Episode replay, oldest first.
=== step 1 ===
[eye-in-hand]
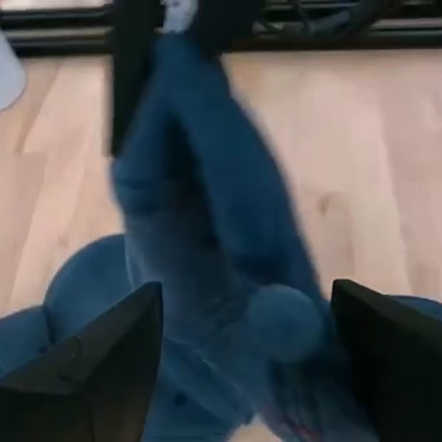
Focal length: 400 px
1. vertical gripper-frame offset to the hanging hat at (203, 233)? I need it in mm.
14 millimeters up
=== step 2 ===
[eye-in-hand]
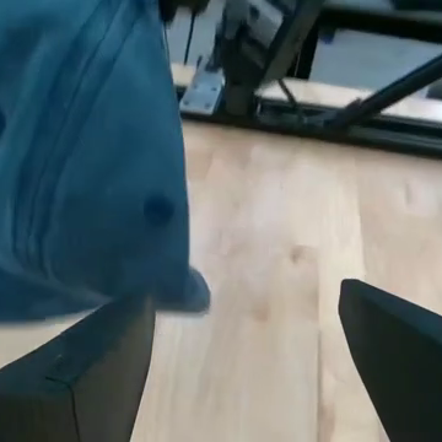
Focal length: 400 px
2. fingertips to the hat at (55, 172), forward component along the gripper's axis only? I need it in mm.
27 millimeters
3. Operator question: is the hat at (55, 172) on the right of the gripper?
No
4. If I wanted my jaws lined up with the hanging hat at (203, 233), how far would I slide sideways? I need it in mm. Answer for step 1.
11 millimeters to the left
